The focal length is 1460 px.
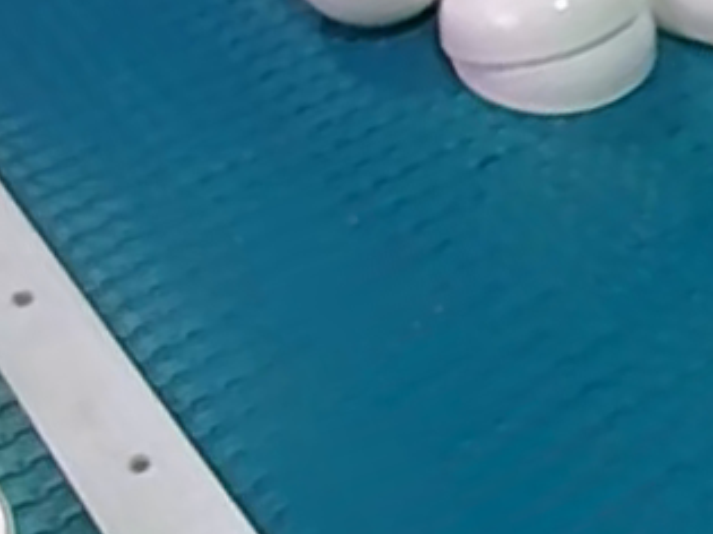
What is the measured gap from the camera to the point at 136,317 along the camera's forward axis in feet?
2.374

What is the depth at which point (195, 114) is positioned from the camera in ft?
2.751

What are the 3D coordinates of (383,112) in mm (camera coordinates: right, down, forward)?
(15, -86, 822)

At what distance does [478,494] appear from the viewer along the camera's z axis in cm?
63.6

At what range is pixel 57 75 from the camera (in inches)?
34.65

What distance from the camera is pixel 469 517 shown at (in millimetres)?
629

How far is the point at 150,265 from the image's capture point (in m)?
0.749

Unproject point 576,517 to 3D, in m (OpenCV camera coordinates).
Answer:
(0.094, 0.107, 0.622)

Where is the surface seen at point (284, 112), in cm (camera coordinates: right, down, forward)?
(-4.1, -8.7, 83.2)

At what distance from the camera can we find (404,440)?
65.9 cm

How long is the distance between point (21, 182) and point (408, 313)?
0.240m

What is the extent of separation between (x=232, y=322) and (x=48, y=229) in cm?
12.7

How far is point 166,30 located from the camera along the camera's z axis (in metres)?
0.897

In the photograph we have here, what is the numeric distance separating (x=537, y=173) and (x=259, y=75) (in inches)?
7.15

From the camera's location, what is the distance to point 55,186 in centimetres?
80.3

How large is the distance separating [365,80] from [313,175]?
0.080 meters
